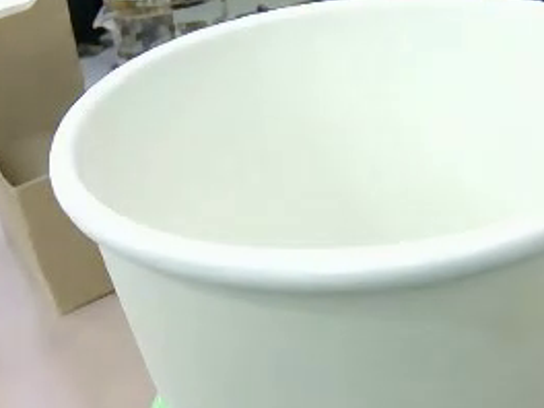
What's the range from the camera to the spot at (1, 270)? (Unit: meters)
0.527 m
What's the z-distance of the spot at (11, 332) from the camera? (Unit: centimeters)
45.5 cm
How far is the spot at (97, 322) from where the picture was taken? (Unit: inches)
17.7 in
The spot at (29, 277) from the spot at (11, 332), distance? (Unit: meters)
0.068 m
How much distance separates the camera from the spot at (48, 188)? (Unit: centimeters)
42.9 cm
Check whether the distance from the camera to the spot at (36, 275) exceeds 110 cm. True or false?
False
